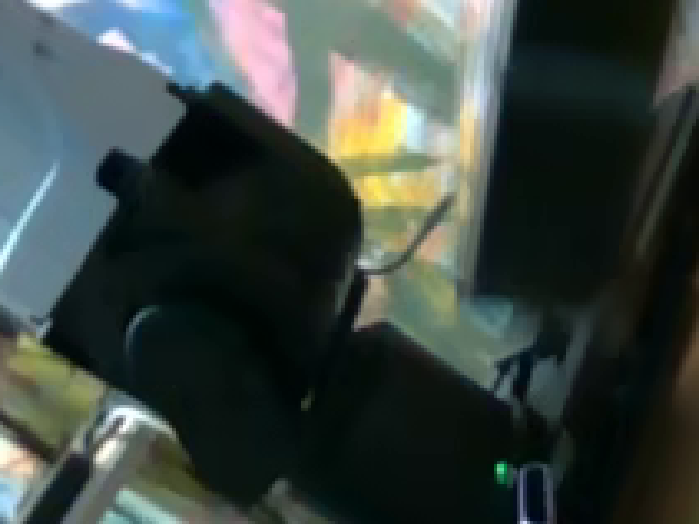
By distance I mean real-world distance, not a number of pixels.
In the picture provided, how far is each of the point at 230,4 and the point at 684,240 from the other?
0.84 meters

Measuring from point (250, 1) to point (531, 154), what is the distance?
112.3 cm

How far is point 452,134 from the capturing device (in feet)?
3.71

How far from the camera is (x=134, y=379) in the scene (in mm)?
286

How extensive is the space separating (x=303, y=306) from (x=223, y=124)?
5.6cm

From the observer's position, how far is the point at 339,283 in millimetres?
315

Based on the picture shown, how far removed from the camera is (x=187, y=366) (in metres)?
0.29

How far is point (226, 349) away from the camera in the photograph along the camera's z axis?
0.29 m

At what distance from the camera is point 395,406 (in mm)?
319

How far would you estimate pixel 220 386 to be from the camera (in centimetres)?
29.2

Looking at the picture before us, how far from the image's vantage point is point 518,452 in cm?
32.7

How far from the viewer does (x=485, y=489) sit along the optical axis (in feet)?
1.05

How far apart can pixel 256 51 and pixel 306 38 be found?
0.258 ft

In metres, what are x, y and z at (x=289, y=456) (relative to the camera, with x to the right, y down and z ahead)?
(-0.016, 0.054, 0.303)

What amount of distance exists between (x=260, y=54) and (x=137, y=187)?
919mm

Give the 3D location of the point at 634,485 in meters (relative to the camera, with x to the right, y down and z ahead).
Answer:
(0.089, 0.070, 0.324)

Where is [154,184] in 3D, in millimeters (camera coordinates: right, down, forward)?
(-48, -19, 282)
